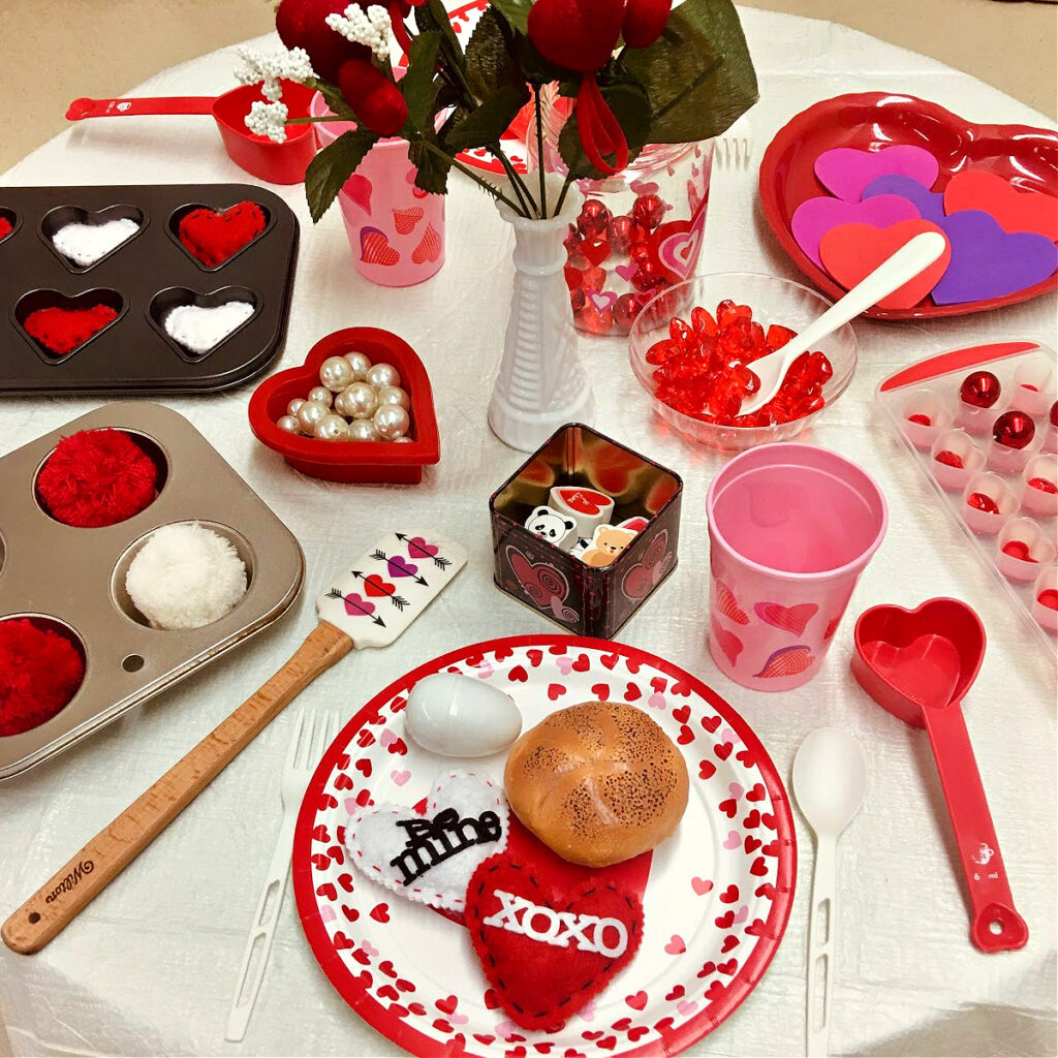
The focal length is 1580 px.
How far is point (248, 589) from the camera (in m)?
0.75
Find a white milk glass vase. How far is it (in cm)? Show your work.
Position in the image: (539, 332)
Edges: (533, 449), (550, 175)
Span in pixels = √((550 - 533)² + (449 - 175)²) = 275 px
Real span ≈ 13.8 cm
Depth = focal length × real span / span in pixels = 1580 × 13.8 / 275 = 79.3 cm
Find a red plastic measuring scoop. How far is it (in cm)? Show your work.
Position in the image: (932, 701)
Edges: (900, 609), (1008, 948)
Span in pixels = √((1008 - 900)² + (948 - 609)²) = 356 px
Real span ≈ 16.0 cm
Depth = focal length × real span / span in pixels = 1580 × 16.0 / 356 = 71.0 cm
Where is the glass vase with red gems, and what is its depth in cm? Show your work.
Position in the image: (629, 225)
Edges: (625, 334), (645, 147)
Span in pixels = √((645 - 625)² + (334 - 147)²) = 188 px
Real span ≈ 10.1 cm
Depth = focal length × real span / span in pixels = 1580 × 10.1 / 188 = 84.9 cm
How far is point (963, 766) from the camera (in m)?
0.68
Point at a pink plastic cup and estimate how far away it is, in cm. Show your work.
Position in the image: (786, 559)
Edges: (754, 688), (811, 444)
Span in pixels = √((811 - 754)² + (688 - 444)²) = 251 px
Real span ≈ 11.1 cm
Depth = focal length × real span / span in pixels = 1580 × 11.1 / 251 = 69.9 cm
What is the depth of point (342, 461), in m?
0.78
